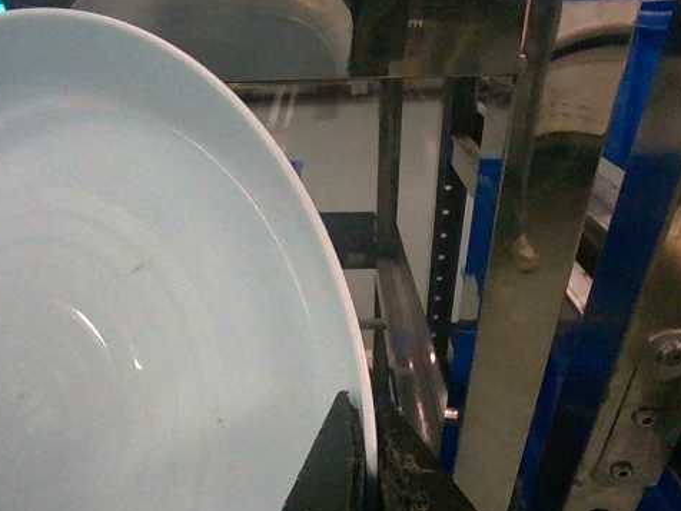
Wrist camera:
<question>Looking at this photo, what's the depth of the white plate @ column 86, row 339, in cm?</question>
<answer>about 12.5 cm</answer>
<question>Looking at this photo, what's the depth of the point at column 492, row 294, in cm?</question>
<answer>about 25.7 cm</answer>
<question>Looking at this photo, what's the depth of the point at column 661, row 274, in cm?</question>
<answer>about 28.6 cm</answer>
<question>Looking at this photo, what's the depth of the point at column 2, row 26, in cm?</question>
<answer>about 11.7 cm</answer>
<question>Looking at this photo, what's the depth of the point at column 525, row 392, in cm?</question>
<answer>about 29.0 cm</answer>
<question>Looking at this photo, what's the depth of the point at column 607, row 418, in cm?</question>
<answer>about 34.2 cm</answer>
